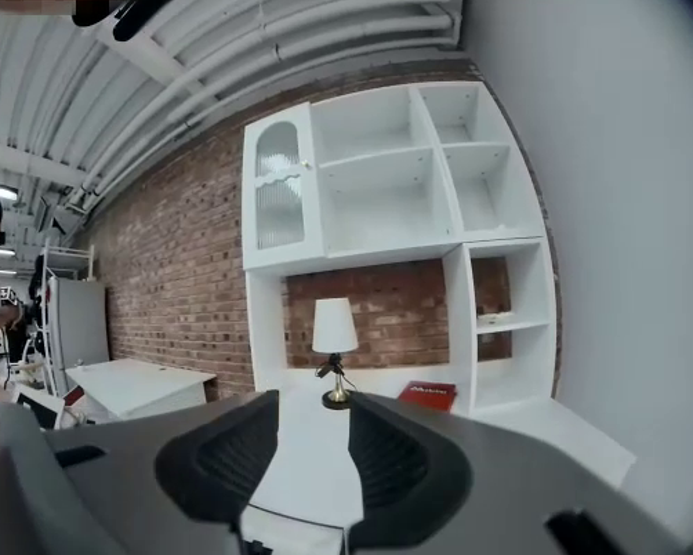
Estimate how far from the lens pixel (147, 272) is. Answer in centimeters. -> Somewhere near 124.8cm.
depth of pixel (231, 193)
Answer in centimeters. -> It's about 112.9cm away.
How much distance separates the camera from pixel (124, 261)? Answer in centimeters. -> I'd say 134.6cm.
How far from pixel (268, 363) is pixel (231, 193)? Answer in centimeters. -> My estimate is 103.3cm.
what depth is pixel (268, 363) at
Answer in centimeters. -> Looks like 73.4cm.
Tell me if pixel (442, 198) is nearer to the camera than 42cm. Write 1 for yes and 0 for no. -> 0
